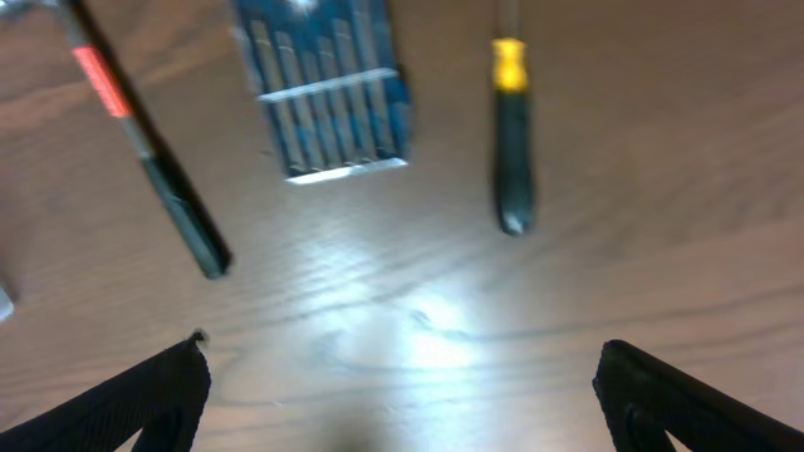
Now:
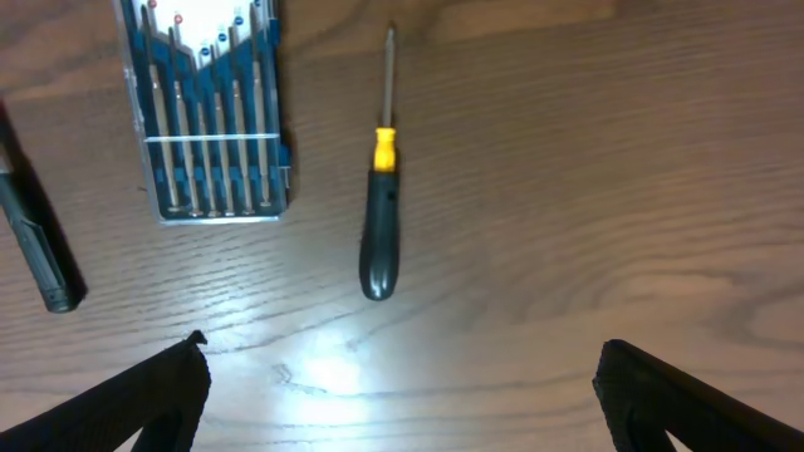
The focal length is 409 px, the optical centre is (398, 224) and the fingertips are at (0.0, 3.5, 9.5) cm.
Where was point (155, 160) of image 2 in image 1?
[273, 118]
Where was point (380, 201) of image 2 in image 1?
[510, 126]
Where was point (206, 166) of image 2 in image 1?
[323, 116]
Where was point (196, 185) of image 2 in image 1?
[316, 138]
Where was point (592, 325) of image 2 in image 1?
[772, 240]
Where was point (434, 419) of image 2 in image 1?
[575, 357]
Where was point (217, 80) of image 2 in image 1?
[324, 23]
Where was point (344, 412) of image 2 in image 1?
[481, 353]
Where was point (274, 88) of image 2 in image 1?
[384, 19]
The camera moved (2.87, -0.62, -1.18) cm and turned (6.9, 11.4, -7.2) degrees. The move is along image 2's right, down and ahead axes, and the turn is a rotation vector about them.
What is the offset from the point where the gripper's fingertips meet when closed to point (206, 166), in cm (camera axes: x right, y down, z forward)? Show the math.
Match in image 1: (323, 116)
Lens distortion: small
Without the rotation = (323, 116) rotated by (-6.9, -11.4, 7.2) degrees = (250, 149)
Shift in x = 250 - 206 = 44 px
Pixels from centre = 250 - 398 = -148 px
Depth = (focal length * move right - pixels from centre * move ahead) / shift = (409 * 2.87 - (-148) * (-1.18)) / 44 = (1173.83 - 174.64) / 44 = 999.19 / 44 = 22.7 cm
Right of the camera = (x - centre x) * depth / focal length = (206 - 398) * 22.7 / 409 = -10.7 cm
Down from the camera = (y - centre y) * depth / focal length = (166 - 224) * 22.7 / 409 = -3.2 cm
Offset = (right, down, depth) - fingertips = (-10.7, -3.2, 22.7) - (0.0, 3.5, 9.5) = (-10.7, -6.7, 13.2) cm
Between the fingers? no
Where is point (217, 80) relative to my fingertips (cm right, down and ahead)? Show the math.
Match in image 1: (324, 23)
Lens distortion: small
Without the rotation = (324, 23) rotated by (-6.9, -11.4, 7.2) degrees = (266, 60)
Shift in x = 266 - 217 = 49 px
Pixels from centre = 266 - 398 = -132 px
Depth = (focal length * move right - pixels from centre * move ahead) / shift = (409 * 2.87 - (-132) * (-1.18)) / 49 = (1173.83 - 155.76) / 49 = 1018.07 / 49 = 20.8 cm
Right of the camera = (x - centre x) * depth / focal length = (217 - 398) * 20.8 / 409 = -9.2 cm
Down from the camera = (y - centre y) * depth / focal length = (80 - 224) * 20.8 / 409 = -7.3 cm
Offset = (right, down, depth) - fingertips = (-9.2, -7.3, 20.8) - (0.0, 3.5, 9.5) = (-9.2, -10.8, 11.3) cm
Between the fingers? no
